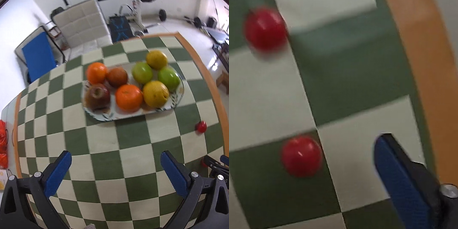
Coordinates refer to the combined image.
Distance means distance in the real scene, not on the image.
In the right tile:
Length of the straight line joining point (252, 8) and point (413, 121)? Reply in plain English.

The actual distance between point (252, 8) and point (413, 121) is close to 15.5 centimetres.

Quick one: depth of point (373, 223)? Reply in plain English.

Point (373, 223) lies at roughly 20.9 centimetres from the camera.

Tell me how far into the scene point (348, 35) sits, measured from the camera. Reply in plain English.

Point (348, 35) has a depth from the camera of 19.2 centimetres.

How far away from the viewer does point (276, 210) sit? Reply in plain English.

The camera sees point (276, 210) at a depth of 20.3 centimetres.

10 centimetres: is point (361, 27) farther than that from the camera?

yes

